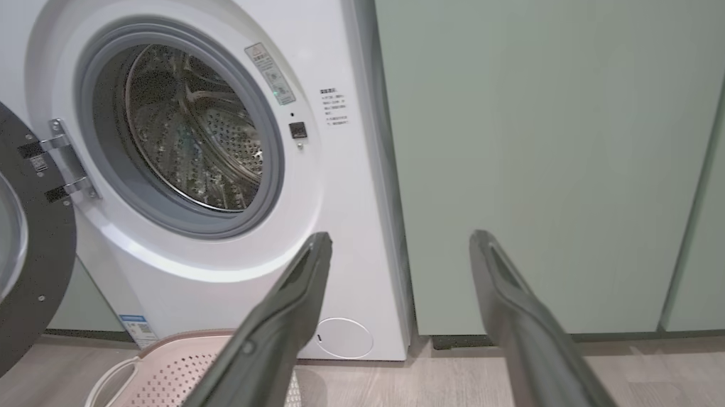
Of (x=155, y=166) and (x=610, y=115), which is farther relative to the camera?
(x=155, y=166)

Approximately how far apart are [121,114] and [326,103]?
0.41 m

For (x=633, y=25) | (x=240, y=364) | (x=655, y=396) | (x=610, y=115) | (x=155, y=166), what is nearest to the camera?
(x=240, y=364)

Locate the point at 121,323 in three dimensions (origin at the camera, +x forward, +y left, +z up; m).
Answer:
(0.809, 0.535, -0.269)

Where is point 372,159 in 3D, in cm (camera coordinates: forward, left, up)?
(50.2, -1.5, 6.2)

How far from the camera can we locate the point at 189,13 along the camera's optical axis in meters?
0.48

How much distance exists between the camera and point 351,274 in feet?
1.96

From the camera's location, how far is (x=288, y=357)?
0.251 ft

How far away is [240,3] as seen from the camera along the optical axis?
17.55 inches

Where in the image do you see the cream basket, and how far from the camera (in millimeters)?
[121, 392], 604 millimeters

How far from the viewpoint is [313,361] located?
762 millimetres

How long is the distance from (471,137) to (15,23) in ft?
2.19

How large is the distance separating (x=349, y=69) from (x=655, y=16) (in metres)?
0.37

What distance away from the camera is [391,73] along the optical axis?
45.5 cm

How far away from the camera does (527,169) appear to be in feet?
1.55

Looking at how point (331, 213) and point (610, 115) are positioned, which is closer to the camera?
point (610, 115)

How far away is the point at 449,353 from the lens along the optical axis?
70.7cm

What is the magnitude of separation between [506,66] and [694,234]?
38.7 centimetres
